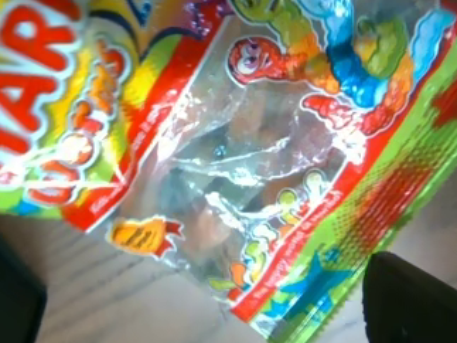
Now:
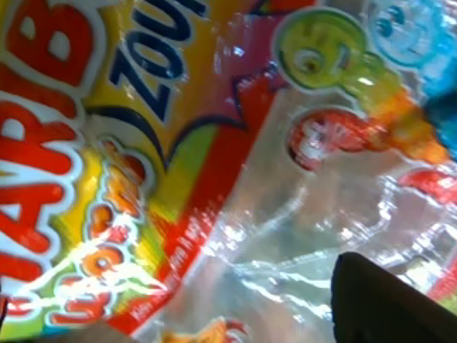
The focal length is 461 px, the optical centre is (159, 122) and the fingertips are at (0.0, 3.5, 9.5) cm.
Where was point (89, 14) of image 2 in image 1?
out of view
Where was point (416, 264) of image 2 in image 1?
[314, 176]
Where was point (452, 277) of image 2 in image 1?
[339, 192]
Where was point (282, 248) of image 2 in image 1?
[216, 149]
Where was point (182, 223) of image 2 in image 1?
[145, 110]
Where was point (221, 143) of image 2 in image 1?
[182, 49]
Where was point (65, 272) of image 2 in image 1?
[47, 154]
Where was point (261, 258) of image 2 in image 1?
[201, 156]
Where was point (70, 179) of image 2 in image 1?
[63, 76]
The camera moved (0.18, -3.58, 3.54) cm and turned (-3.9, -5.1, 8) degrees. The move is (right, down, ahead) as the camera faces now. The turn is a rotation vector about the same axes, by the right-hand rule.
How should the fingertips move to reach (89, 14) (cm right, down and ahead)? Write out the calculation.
Match in image 1: out of view, so can't triangulate
Estimated depth ~ 9.6 cm
Right of the camera = (x - centre x) * depth / focal length = (89 - 159) * 9.6 / 461 = -1.5 cm
Down from the camera = (y - centre y) * depth / focal length = (14 - 122) * 9.6 / 461 = -2.2 cm
From the fingertips = (right, down, depth) - fingertips = (-1.5, -2.2, 9.6) - (0.0, 3.5, 9.5) = (-1.5, -5.7, 0.1) cm
Is that point where the fingertips would close? no
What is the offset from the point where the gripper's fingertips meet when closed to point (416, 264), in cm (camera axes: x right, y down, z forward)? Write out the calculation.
Match in image 1: (314, 176)
Lens distortion: small
With the camera's turn undone = (314, 176) rotated by (3.9, 5.1, -8) degrees = (364, 120)
Shift in y = 120 - 264 = -144 px
Pixels from centre = 120 - 122 = -2 px
Depth = (focal length * move down - pixels from centre * move ahead) / shift = (461 * (-3.58) - (-2) * 3.54) / (-144) = (-1650.38 - (-7.08)) / (-144) = -1643.3 / (-144) = 11.4 cm
Right of the camera = (x - centre x) * depth / focal length = (416 - 159) * 11.4 / 461 = 6.4 cm
Down from the camera = (y - centre y) * depth / focal length = (264 - 122) * 11.4 / 461 = 3.5 cm
From the fingertips = (right, down, depth) - fingertips = (6.4, 3.5, 11.4) - (0.0, 3.5, 9.5) = (6.4, 0.0, 1.9) cm
Is that point where the fingertips would close? no
